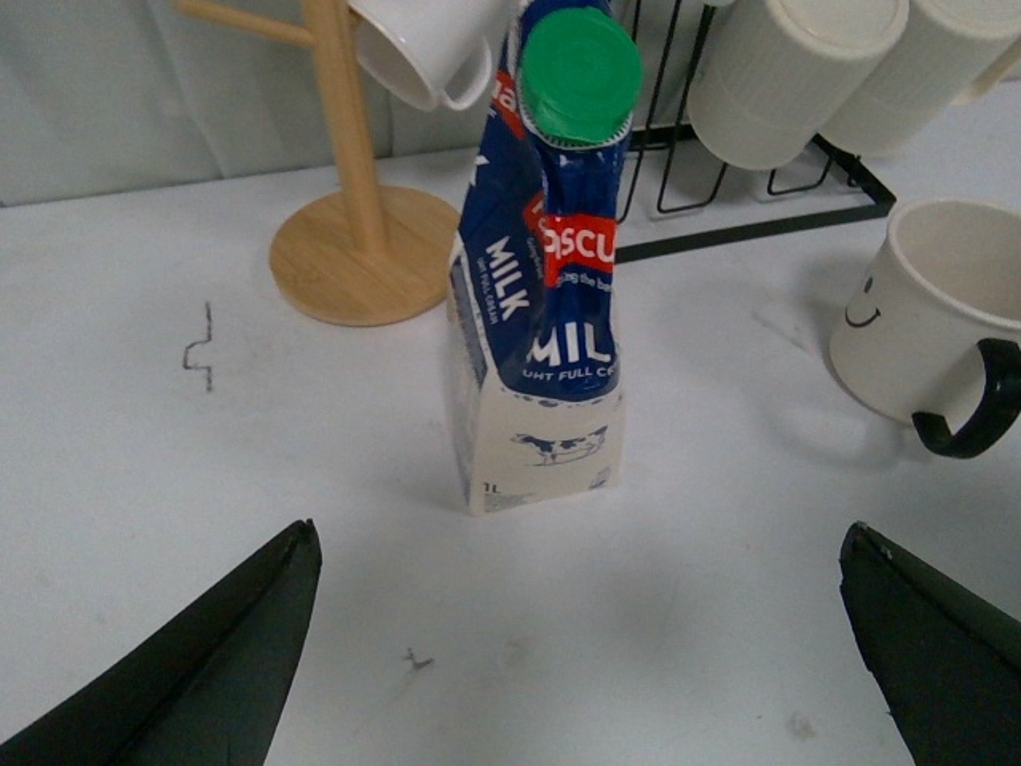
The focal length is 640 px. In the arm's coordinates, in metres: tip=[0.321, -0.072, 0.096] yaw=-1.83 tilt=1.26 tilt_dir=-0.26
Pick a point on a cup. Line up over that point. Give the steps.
Cup: at (934, 319)
Spot straight below the gripper: below the picture
Gap right in the picture ~ 0.183 m
Gap up in the picture ~ 0.163 m
Picture right, in the arm's axes = (cos(yaw), sin(yaw)) = (cos(-1.83), sin(-1.83)) = (-0.256, -0.967)
Picture up, in the arm's axes = (-sin(yaw), cos(yaw)) = (0.967, -0.256)
Move = gap right * picture right + gap up * picture up = 0.183 * (-0.256, -0.967) + 0.163 * (0.967, -0.256) = (0.111, -0.219) m
Target = tip + move = (0.321, -0.072) + (0.111, -0.219) = (0.432, -0.291) m
Distance to move = sqrt(0.111**2 + (-0.219)**2) = 0.246 m
Lined up before moving (within 0.02 m)? 0.246 >= 0.02, so no
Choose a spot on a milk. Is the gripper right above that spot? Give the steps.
Milk: at (551, 304)
Spot straight below the gripper: below the picture
Gap right in the picture ~ 0.003 m
Gap up in the picture ~ 0.092 m
Picture right, in the arm's axes = (cos(yaw), sin(yaw)) = (cos(-1.83), sin(-1.83)) = (-0.256, -0.967)
Picture up, in the arm's axes = (-sin(yaw), cos(yaw)) = (0.967, -0.256)
Move = gap right * picture right + gap up * picture up = 0.003 * (-0.256, -0.967) + 0.092 * (0.967, -0.256) = (0.088, -0.026) m
Target = tip + move = (0.321, -0.072) + (0.088, -0.026) = (0.409, -0.098) m
Distance to move = sqrt(0.088**2 + (-0.026)**2) = 0.092 m
Lined up (within 0.02 m)? 0.092 >= 0.02, so no
